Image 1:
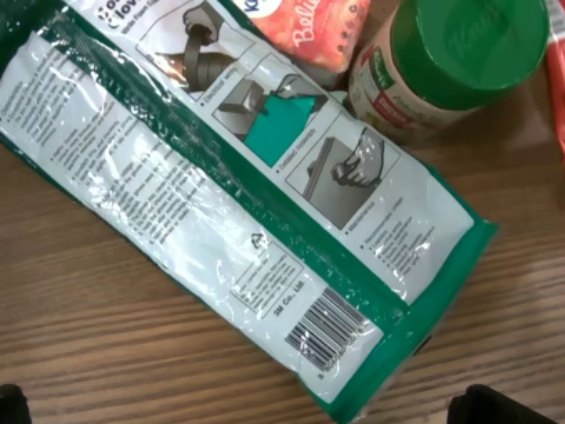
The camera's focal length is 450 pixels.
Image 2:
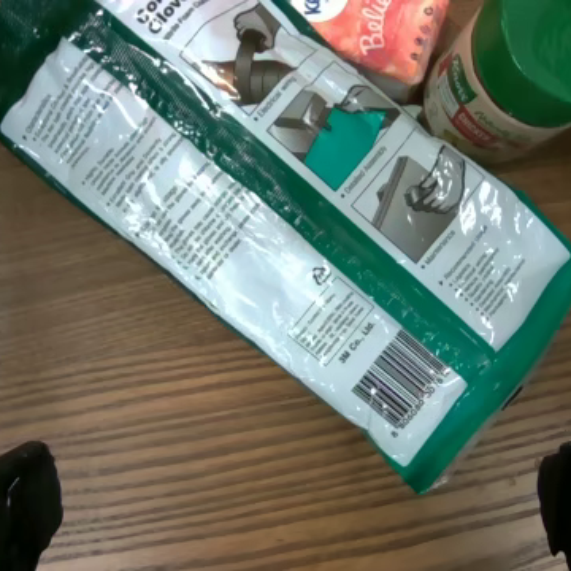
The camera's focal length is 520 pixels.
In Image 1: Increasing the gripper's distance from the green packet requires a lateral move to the right.
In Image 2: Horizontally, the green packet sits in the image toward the right.
